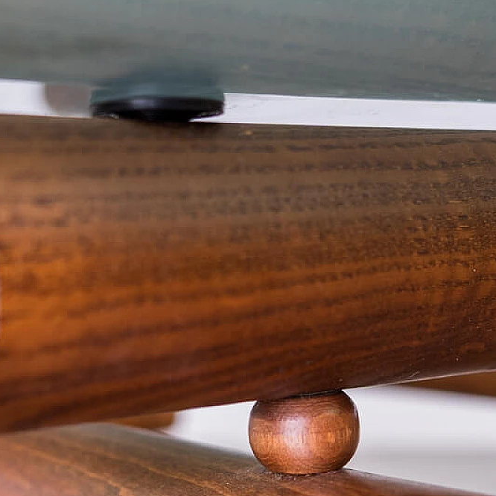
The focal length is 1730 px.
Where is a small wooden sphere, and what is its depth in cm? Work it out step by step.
Pixel: (305, 433)
Edges: (249, 440), (358, 427)
Span in pixels = √((358 - 249)² + (440 - 427)²) = 110 px
True span ≈ 2.6 cm
Distance = focal length × true span / span in pixels = 1730 × 2.6 / 110 = 40.9 cm
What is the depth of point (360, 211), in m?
0.381
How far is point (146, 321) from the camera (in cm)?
35.1
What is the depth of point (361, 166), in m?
0.388
